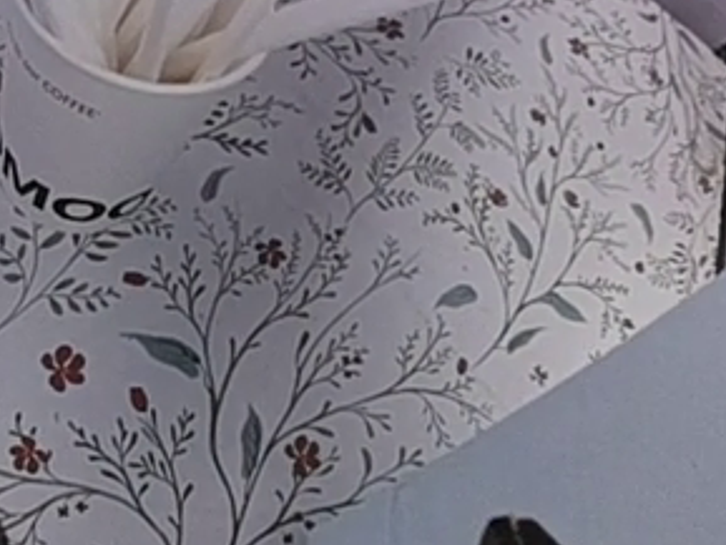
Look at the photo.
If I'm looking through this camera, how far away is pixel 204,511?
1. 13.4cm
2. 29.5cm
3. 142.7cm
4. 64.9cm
2
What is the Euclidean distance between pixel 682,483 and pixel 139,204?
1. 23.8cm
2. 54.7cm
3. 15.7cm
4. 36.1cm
1
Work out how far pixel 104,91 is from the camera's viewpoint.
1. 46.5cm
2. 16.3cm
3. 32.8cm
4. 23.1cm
4
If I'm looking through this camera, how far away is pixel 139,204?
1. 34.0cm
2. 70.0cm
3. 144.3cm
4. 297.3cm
1
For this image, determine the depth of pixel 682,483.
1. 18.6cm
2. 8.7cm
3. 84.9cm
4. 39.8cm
1
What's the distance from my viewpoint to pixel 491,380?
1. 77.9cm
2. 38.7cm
2
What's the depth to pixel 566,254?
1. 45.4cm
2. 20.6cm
1
